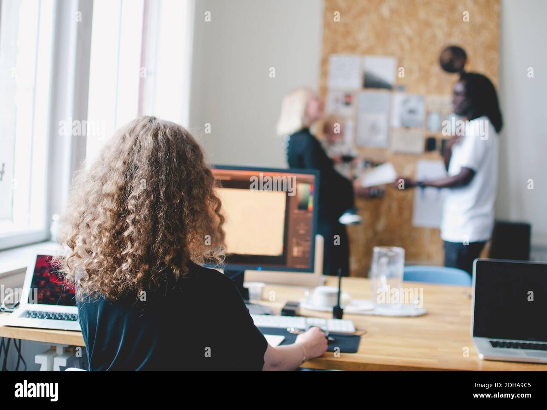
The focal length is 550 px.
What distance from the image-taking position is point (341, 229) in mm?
3811

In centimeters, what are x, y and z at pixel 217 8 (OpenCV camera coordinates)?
(-46, -162, 450)

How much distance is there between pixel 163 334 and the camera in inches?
47.2

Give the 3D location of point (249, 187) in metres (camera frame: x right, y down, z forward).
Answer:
(-0.09, -0.07, 2.11)

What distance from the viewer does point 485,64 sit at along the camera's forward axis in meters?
4.33

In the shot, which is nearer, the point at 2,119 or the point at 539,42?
the point at 2,119

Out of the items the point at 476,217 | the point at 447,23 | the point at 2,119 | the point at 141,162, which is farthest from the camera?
the point at 447,23

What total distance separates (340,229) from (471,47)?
6.15 feet

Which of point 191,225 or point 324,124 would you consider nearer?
point 191,225

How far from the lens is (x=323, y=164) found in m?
3.70

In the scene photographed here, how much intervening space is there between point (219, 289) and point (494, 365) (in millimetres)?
869

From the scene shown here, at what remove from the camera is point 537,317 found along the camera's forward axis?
1.69 m

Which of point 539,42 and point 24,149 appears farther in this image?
point 539,42

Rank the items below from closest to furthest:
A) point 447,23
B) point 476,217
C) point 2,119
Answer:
point 2,119 < point 476,217 < point 447,23

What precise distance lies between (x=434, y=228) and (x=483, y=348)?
2.87 meters

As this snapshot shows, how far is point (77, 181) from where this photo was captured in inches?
55.0

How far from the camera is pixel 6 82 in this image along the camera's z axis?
2.21m

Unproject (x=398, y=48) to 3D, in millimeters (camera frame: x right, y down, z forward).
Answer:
(1008, -1260, 4396)

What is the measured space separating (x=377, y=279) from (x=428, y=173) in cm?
243

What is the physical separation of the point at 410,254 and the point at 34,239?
2.99 meters

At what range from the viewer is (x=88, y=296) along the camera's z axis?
1270 millimetres

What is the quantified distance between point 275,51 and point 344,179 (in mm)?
1347

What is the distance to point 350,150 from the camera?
4446mm
